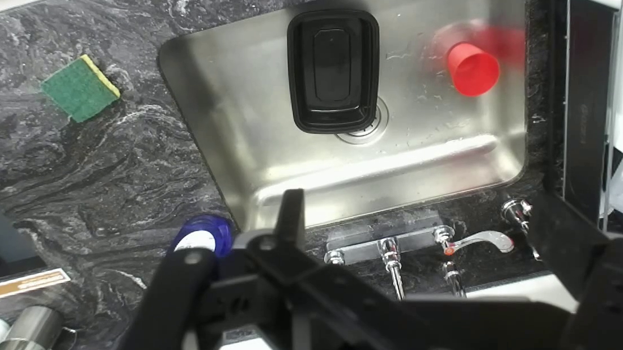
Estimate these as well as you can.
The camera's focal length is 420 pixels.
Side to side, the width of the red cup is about 7.7cm.
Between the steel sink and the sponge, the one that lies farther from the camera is the steel sink.
